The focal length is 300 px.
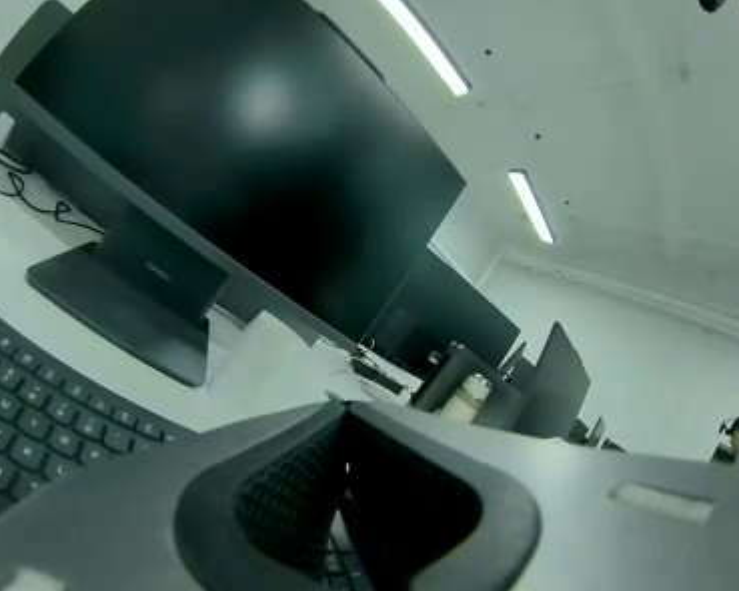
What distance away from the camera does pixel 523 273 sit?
4270 millimetres

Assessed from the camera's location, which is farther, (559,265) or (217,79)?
(559,265)

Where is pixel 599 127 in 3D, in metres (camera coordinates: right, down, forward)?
(2.180, -1.474, 2.188)

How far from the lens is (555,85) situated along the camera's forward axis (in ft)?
6.837

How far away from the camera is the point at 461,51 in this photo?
7.418ft

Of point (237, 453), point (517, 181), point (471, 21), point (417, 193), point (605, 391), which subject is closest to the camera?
point (237, 453)

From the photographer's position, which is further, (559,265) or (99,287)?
(559,265)

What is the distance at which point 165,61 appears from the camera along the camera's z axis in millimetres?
211

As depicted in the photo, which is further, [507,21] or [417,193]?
[507,21]

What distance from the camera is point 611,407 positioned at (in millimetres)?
2979

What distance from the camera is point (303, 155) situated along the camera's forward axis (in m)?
0.311

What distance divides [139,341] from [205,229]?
134 millimetres

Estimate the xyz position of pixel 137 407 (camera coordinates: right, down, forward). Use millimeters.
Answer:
(-160, 84, 176)

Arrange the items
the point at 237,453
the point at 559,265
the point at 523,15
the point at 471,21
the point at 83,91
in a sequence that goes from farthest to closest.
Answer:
the point at 559,265 → the point at 471,21 → the point at 523,15 → the point at 83,91 → the point at 237,453

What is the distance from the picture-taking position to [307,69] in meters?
0.284

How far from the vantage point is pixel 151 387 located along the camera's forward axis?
23.1 centimetres

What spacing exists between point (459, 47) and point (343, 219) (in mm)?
3027

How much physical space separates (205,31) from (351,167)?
0.231 m

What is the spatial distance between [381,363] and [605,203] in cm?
345.9

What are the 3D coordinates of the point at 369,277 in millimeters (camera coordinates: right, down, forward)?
(0, -23, 398)

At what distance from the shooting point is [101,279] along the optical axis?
0.271 meters

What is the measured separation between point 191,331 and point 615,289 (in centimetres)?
477.3

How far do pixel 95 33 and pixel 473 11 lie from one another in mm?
2936
